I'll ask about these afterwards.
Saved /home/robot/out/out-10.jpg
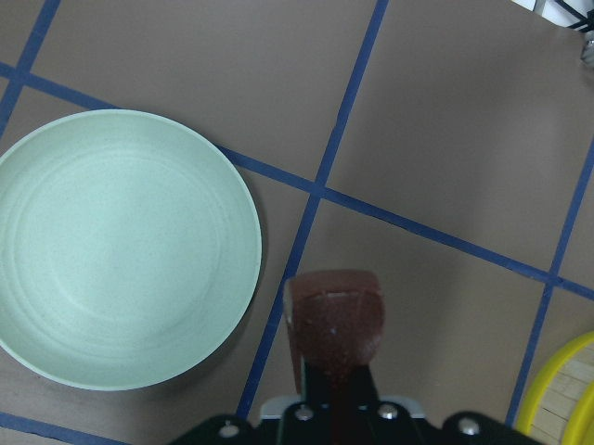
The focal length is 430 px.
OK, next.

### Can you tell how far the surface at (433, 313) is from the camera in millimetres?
approximately 383 mm

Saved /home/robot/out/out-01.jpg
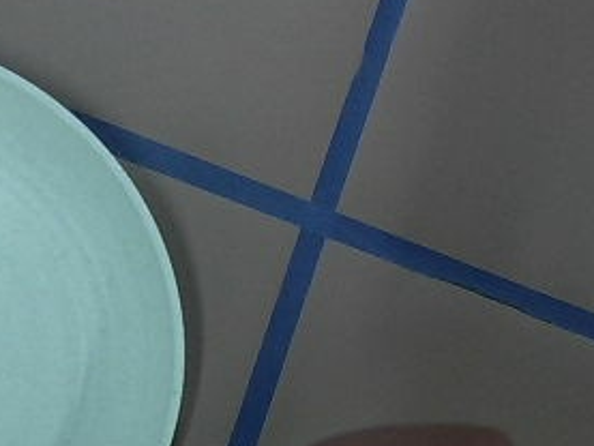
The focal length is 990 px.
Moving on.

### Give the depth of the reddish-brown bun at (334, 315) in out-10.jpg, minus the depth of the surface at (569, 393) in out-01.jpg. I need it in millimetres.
-237 mm

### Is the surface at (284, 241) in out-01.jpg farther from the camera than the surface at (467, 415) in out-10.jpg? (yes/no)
yes

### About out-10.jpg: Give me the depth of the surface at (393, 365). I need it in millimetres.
approximately 374 mm

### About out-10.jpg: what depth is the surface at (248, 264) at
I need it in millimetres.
approximately 330 mm

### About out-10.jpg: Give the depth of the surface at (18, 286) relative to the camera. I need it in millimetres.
approximately 305 mm

